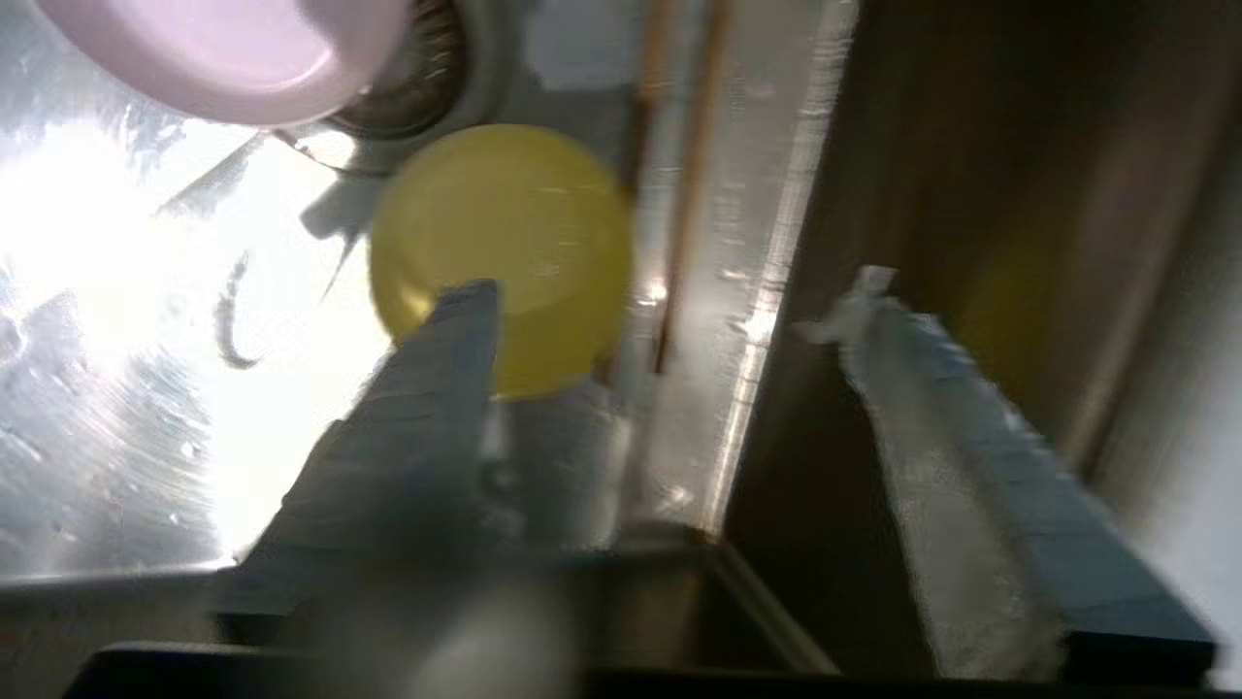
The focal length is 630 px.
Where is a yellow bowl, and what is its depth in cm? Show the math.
Pixel: (502, 205)
Edge pixels: (372, 232), (627, 283)
Apparent size = sqrt((627 - 372)^2 + (283 - 232)^2) = 260 px
Physical size ≈ 10.5 cm
Depth = focal length * physical size / apparent size = 630 * 10.5 / 260 = 25.4 cm
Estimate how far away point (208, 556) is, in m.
0.323
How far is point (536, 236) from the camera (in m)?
0.253
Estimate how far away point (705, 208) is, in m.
0.343
